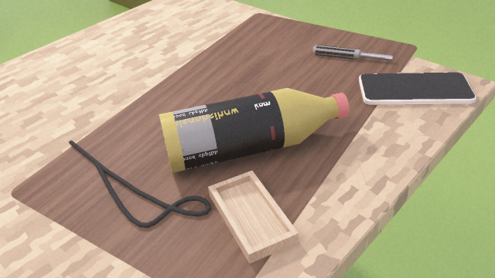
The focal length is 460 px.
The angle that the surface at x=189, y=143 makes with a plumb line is 29 deg.
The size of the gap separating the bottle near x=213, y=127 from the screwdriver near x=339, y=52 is 15.8 cm.
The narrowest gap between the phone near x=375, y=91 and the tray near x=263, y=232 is 20.4 cm.
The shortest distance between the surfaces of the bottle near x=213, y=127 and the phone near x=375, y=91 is 5.8 cm.
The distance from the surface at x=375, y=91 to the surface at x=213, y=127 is 25.0 cm.
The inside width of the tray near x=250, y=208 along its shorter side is 4.1 cm.
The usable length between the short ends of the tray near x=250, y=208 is 8.8 cm.
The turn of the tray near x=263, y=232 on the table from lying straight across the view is 64 deg.
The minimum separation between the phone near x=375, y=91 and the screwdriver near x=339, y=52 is 3.9 cm.
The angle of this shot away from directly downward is 51 deg.
